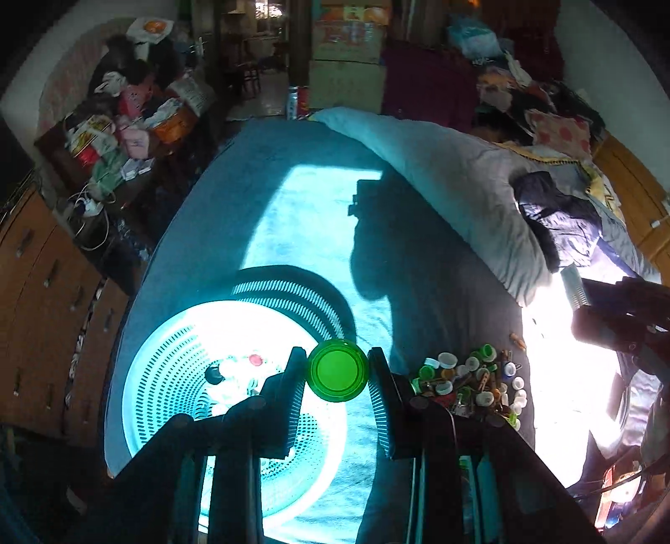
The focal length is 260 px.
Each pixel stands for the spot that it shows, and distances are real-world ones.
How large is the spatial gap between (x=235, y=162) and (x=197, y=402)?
786mm

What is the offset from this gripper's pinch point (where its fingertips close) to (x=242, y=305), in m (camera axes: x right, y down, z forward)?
(-0.149, -0.006, 0.267)

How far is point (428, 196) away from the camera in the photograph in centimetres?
75.6

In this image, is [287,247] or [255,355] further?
[287,247]

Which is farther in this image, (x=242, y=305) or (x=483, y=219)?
(x=483, y=219)

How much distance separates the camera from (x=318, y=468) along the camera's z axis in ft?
0.974

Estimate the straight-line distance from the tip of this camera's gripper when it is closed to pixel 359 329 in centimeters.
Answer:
40.3

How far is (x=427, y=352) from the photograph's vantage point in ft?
1.666

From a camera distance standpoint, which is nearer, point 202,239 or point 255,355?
point 255,355

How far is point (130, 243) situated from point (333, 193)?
1110mm

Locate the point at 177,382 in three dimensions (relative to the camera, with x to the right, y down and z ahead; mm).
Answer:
(-286, 173, 381)

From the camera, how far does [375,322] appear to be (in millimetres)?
537

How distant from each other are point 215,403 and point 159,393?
0.345 feet

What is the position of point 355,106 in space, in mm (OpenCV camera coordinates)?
(124, -1085, 1253)

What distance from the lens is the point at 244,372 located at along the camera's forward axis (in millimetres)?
431

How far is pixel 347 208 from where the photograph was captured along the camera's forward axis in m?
0.711

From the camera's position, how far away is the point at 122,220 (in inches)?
33.83

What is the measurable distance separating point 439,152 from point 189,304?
94.9 centimetres

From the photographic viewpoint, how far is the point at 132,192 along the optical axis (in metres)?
0.876

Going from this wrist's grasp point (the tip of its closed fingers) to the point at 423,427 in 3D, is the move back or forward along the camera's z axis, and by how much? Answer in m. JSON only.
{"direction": "back", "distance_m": 0.064}

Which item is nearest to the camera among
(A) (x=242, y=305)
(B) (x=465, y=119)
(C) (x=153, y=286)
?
(A) (x=242, y=305)

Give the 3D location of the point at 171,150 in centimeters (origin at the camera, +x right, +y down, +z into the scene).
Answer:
(-91.8, -77.3, 107.8)

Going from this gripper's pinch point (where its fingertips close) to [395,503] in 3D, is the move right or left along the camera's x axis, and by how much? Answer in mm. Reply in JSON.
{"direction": "right", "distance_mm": 112}

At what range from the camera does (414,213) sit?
2.398 ft

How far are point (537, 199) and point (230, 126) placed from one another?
8.293ft

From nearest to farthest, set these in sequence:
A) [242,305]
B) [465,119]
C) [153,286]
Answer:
[242,305] < [153,286] < [465,119]

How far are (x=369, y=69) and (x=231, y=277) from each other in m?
1.371
